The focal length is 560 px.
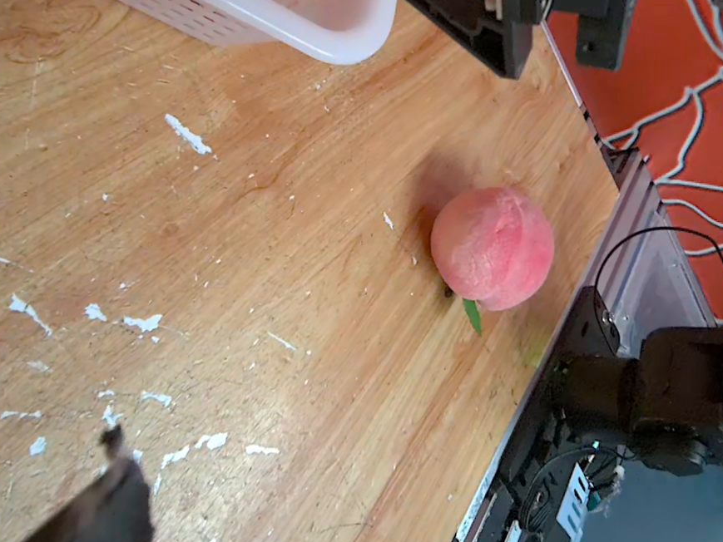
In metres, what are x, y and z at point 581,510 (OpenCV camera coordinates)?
(0.189, 0.185, 0.493)

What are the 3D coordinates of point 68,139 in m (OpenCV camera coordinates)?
(-0.131, -0.058, 0.263)

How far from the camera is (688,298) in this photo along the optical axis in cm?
68.1

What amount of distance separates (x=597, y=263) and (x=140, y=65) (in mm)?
447

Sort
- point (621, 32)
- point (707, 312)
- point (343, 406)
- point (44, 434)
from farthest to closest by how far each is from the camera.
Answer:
point (707, 312) > point (343, 406) > point (44, 434) > point (621, 32)

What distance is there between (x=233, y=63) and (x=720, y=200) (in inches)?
23.01

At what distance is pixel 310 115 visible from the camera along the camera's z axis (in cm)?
34.4

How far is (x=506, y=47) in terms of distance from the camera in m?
0.159

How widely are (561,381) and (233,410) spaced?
28.2 centimetres

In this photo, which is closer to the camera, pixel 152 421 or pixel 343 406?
pixel 152 421

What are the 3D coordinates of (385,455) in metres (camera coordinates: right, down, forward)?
(0.018, 0.102, 0.366)

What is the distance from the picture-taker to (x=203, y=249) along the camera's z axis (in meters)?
0.299

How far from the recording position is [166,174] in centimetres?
28.9

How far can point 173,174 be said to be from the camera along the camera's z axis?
0.291 meters

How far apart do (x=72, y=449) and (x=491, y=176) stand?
326 millimetres

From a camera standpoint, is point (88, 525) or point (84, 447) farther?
point (84, 447)

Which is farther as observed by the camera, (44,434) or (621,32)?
(44,434)

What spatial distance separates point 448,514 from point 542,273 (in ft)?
0.529

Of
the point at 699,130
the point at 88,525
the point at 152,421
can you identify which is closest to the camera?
the point at 88,525

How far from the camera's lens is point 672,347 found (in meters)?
0.415

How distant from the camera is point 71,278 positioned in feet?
0.865

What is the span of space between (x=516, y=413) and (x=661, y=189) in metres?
0.378

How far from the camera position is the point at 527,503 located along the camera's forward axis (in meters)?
0.432
